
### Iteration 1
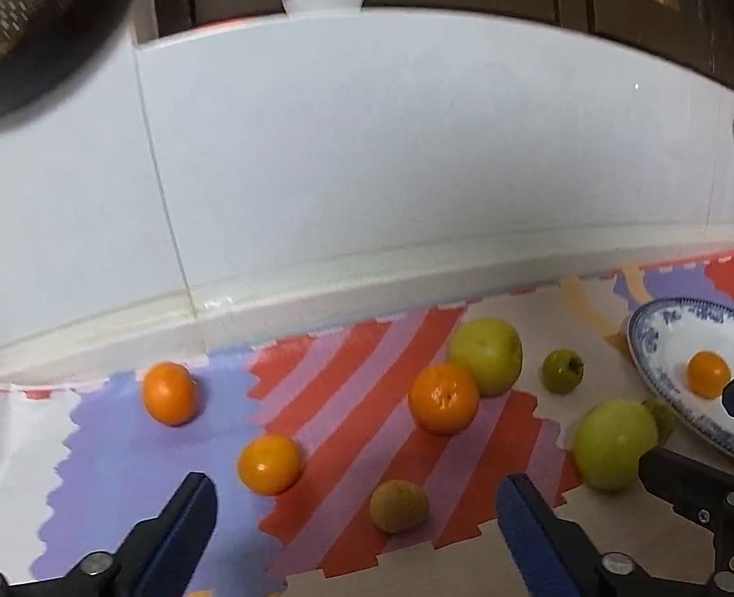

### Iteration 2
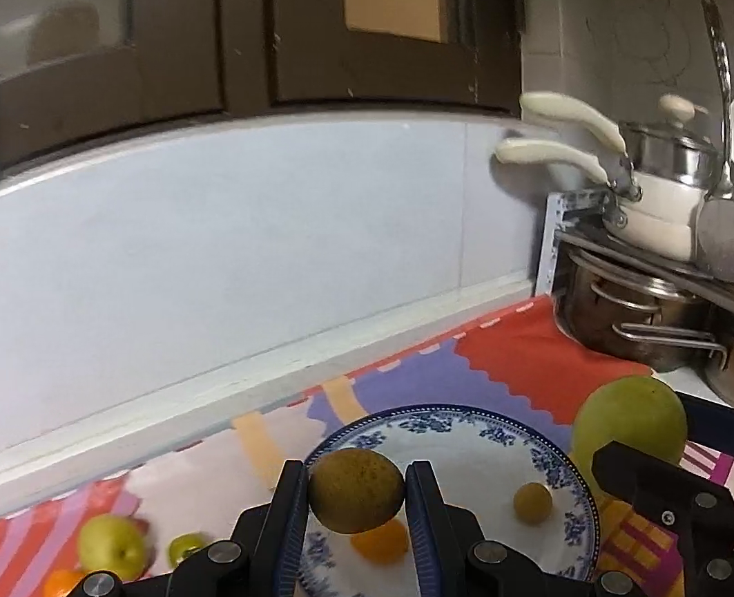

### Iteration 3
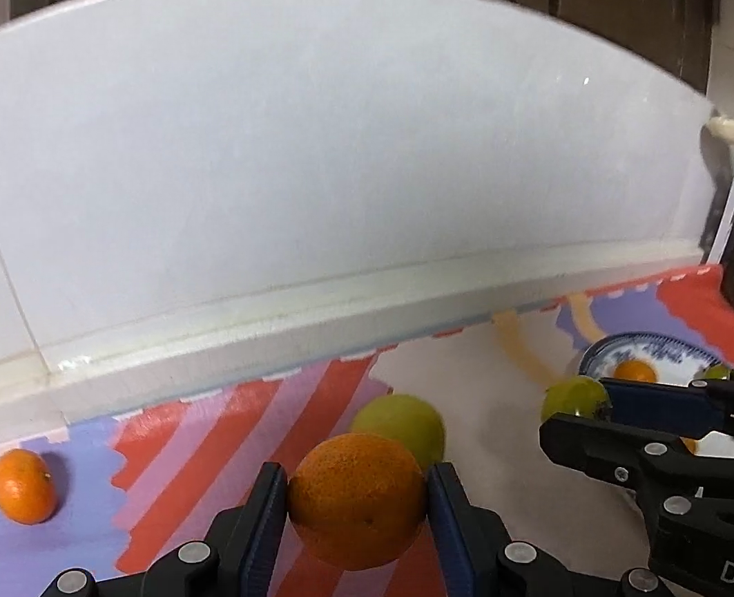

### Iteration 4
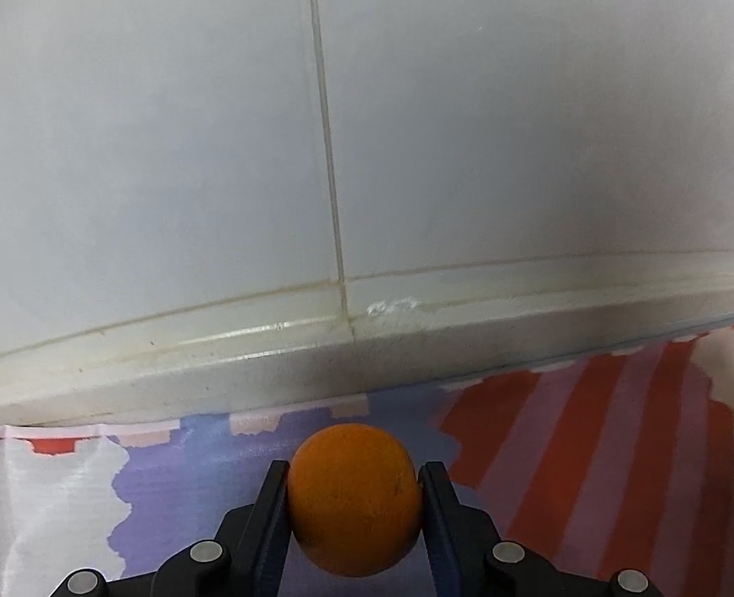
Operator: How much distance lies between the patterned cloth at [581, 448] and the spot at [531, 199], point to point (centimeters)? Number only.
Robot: 11.2
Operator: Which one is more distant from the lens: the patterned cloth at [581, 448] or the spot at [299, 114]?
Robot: patterned cloth at [581, 448]
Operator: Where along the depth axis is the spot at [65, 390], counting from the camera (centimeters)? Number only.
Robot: 15.8
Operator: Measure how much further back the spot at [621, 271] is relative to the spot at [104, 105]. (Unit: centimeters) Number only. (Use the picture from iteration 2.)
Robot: 12.3
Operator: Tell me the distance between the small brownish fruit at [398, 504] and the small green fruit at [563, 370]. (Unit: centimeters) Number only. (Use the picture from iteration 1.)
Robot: 14.1
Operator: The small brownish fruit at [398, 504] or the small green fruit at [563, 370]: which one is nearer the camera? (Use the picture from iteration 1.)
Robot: small brownish fruit
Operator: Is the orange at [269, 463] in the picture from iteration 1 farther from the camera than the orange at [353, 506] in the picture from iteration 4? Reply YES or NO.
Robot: YES
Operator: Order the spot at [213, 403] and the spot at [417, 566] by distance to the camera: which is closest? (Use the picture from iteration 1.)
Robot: spot at [417, 566]
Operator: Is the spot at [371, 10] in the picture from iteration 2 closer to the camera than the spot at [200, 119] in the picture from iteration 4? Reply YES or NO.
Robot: NO
